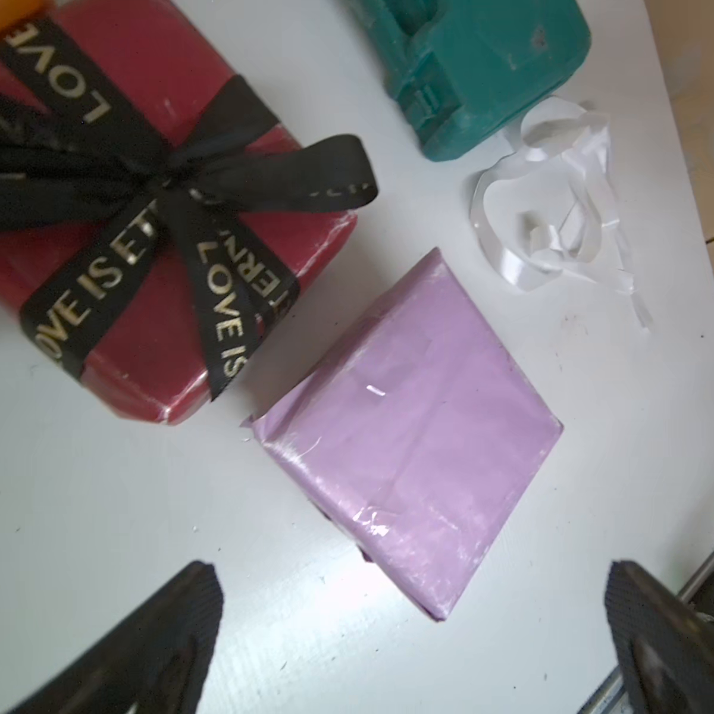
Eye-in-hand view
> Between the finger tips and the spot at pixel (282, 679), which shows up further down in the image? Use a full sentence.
In the image, the spot at pixel (282, 679) appears further down.
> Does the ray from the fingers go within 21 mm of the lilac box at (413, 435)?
No.
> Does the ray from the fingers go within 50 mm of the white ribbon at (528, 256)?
No.
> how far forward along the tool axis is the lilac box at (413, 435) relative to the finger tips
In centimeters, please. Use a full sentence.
For the fingertips to be even with the lilac box at (413, 435), the arm must advance 10.7 cm.
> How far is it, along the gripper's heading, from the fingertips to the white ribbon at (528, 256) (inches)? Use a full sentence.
For the fingertips to be even with the white ribbon at (528, 256), the arm must advance 11.7 in.
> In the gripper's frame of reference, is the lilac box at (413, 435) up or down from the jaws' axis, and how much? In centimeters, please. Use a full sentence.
For the arm to point straight at the lilac box at (413, 435), its up/down shift in the gripper's frame is 4.1 cm down.
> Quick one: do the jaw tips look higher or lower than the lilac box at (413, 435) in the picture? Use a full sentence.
In the picture, the jaw tips appear lower than the lilac box at (413, 435).
